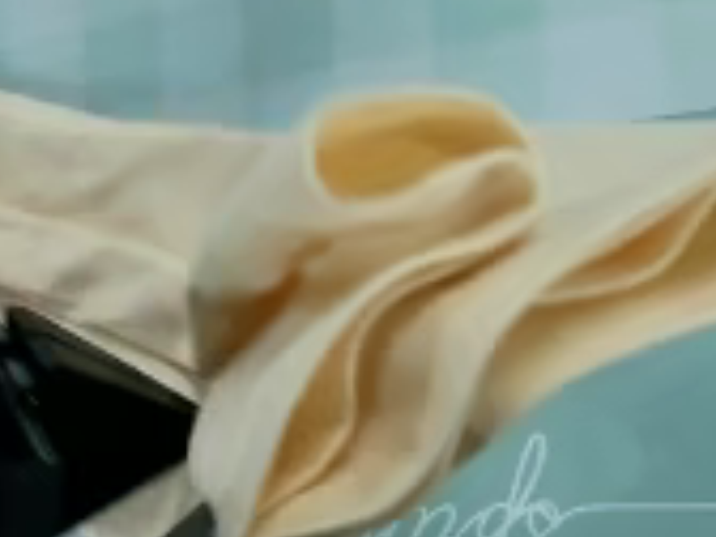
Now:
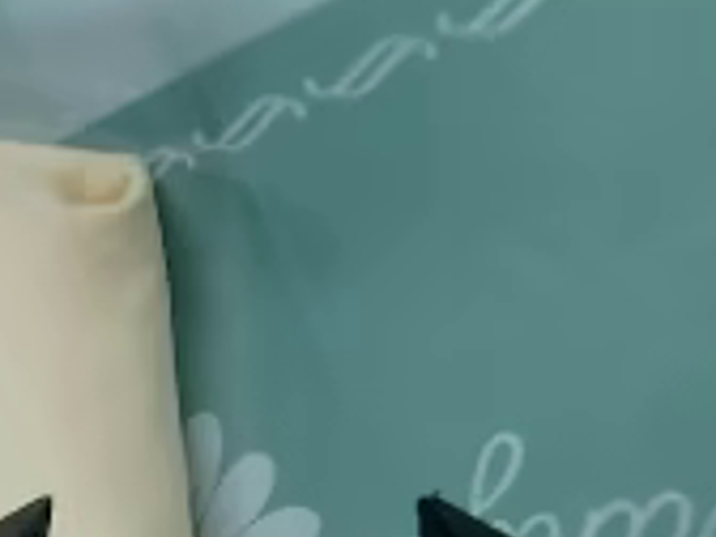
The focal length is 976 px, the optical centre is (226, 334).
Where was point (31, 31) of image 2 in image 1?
[150, 101]
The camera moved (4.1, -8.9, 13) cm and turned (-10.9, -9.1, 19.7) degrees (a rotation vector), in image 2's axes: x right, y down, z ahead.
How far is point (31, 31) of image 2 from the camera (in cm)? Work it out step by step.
Same point in image 1: (150, 101)
Lens distortion: small
With the camera's turn undone = (150, 101) rotated by (10.9, 9.1, -19.7) degrees = (191, -86)
Shift in x = 191 − 31 = 160 px
Pixels from centre = 191 − 226 = -35 px
Depth = (focal length × move right − pixels from centre × move ahead) ÷ shift = (976 × 4.1 − (-35) × 13) ÷ 160 = (4001.6 − (-455)) ÷ 160 = 4456.6 ÷ 160 = 27.9 cm
